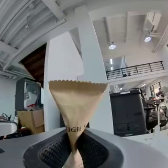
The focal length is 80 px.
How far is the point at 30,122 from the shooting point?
978 millimetres

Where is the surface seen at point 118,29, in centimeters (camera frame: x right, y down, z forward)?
(236.3, -369.0, 464.4)

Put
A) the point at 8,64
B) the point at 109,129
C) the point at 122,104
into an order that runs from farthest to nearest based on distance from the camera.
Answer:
the point at 8,64 > the point at 122,104 > the point at 109,129

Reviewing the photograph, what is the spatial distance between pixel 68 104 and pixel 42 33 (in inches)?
71.85

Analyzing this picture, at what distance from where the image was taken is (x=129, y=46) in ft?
18.360

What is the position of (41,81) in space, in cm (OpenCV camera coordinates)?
(-145.9, -9.8, 246.3)

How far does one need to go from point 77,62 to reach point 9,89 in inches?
122.80

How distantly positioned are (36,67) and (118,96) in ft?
8.202

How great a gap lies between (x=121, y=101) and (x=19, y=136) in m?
1.455

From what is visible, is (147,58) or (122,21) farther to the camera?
(147,58)

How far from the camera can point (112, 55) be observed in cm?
600.5

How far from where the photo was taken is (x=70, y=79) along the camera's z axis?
207.3 cm

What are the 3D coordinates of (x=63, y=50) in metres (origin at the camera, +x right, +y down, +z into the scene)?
(-0.549, -0.929, 2.041)

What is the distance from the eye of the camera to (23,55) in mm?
1764

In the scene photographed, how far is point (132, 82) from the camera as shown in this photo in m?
5.450

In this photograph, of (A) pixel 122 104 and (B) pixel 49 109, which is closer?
(A) pixel 122 104

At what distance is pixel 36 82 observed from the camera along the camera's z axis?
1.956m

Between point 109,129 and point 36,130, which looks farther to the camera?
point 36,130

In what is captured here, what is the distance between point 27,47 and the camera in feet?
5.070

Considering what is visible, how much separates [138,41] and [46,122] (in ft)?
24.763

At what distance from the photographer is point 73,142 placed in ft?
0.282

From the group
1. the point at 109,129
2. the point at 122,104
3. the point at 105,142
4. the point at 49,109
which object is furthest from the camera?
the point at 49,109

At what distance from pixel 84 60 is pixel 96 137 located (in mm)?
825
